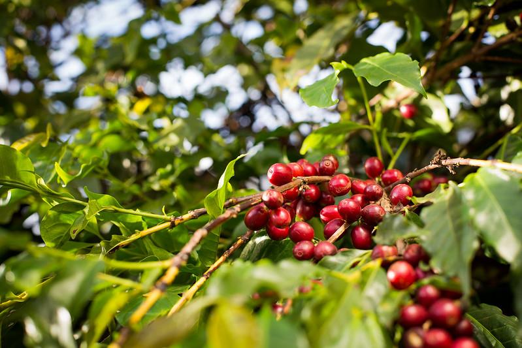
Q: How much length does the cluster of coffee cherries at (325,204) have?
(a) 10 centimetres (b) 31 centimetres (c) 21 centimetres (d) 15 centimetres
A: a
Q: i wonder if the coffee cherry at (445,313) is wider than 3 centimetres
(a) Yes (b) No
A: b
